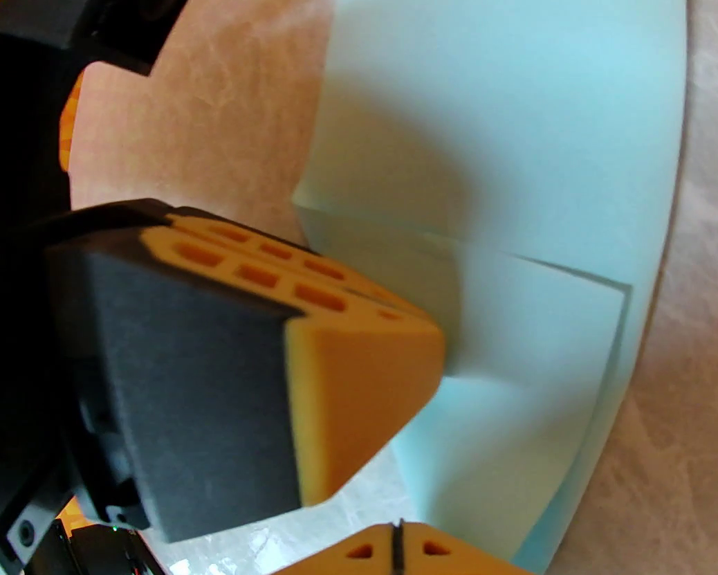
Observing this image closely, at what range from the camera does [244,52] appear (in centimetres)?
15.9

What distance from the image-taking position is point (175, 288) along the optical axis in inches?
2.50

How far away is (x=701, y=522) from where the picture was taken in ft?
0.191

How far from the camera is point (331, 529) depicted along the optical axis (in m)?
0.133

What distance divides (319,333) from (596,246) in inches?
2.00

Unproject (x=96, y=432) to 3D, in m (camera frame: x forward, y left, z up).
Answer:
(0.074, 0.051, -0.027)

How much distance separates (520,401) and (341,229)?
2.50 inches

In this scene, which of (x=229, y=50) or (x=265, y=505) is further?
(x=229, y=50)

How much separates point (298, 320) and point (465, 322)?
43 mm

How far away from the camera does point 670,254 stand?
0.065 metres

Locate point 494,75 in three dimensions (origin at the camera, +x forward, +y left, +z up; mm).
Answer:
(87, -28, 45)

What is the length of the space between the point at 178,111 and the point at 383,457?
184 mm

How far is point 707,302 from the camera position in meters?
0.060

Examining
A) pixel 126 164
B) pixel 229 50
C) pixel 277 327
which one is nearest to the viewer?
pixel 277 327

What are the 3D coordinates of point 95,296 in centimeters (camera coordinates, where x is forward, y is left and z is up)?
(6.3, 4.1, -0.1)

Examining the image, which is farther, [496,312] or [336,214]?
[336,214]

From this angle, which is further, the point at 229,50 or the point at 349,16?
the point at 229,50

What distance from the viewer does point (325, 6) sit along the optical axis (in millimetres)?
125

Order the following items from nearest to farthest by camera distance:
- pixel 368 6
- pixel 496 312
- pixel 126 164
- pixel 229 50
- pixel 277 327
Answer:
pixel 277 327
pixel 496 312
pixel 368 6
pixel 229 50
pixel 126 164

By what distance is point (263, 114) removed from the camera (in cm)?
14.8

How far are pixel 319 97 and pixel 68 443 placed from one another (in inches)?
4.39

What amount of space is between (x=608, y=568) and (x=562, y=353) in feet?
0.159

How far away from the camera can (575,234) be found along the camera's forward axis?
7.8cm
